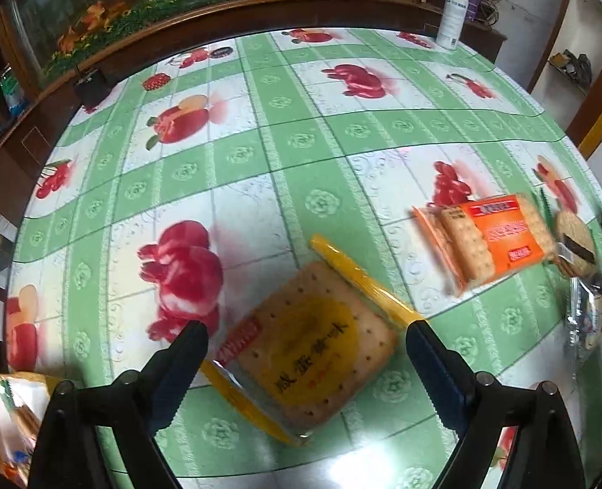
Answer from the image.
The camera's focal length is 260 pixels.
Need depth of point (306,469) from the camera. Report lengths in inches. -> about 4.1 inches
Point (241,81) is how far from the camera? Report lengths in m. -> about 0.263 metres
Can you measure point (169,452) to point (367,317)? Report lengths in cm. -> about 14.4 centimetres
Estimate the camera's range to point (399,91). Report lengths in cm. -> about 25.1 centimetres
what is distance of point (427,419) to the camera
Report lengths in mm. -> about 112 millimetres
